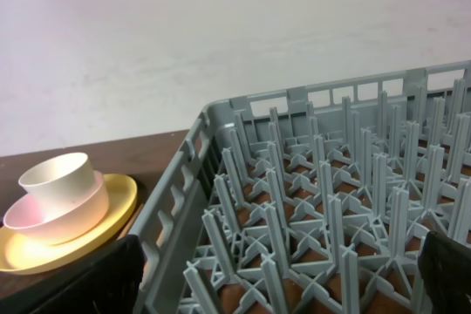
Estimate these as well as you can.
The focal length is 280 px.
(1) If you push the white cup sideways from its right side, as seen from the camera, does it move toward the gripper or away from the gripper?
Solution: away from the gripper
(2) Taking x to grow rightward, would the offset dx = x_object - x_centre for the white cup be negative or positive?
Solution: negative
